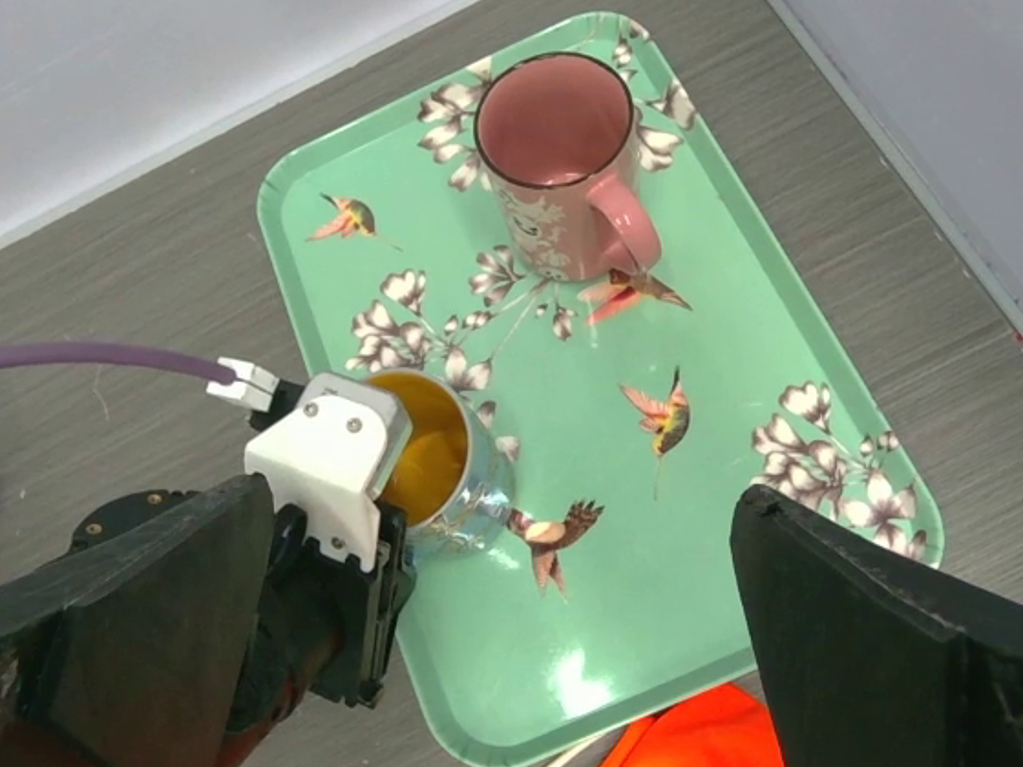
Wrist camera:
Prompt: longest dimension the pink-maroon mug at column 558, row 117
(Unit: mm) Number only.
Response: 131

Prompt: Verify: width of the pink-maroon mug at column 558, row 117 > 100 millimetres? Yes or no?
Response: no

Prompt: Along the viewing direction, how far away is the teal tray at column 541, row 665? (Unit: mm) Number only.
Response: 456

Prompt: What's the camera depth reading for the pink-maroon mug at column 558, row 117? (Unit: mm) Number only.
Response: 452

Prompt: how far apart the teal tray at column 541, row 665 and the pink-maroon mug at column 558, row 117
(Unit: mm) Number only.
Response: 315

